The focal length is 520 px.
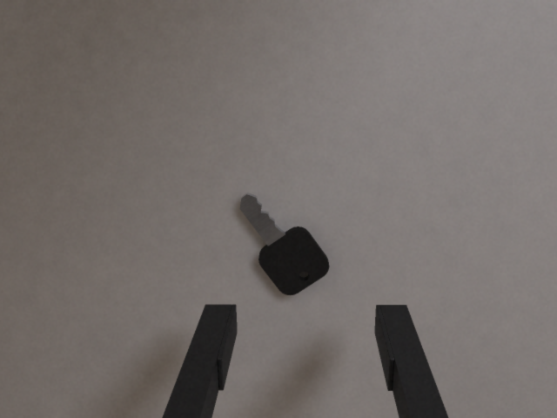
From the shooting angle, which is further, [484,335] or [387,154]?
[484,335]

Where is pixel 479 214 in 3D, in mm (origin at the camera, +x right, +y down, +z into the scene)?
(76, 2, 194)

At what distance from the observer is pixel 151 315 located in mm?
207

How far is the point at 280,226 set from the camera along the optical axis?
0.196m

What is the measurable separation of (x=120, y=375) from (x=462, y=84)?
0.174 meters

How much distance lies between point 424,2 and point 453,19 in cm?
1.2

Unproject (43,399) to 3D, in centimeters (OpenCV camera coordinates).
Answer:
(-9.6, 7.8, 21.9)

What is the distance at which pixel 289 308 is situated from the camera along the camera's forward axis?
0.675ft

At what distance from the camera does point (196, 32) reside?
17.7 cm

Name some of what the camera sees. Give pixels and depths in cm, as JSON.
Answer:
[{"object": "key", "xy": [285, 250], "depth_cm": 19.5}]

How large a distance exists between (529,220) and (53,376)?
198 millimetres

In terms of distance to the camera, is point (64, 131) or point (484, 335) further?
point (484, 335)

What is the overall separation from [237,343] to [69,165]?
0.304 ft

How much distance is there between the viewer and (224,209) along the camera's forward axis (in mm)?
195

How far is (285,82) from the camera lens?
0.181 meters

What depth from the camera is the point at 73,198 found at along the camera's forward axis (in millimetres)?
194

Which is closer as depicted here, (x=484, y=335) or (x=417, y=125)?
(x=417, y=125)

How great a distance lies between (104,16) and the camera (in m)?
0.176
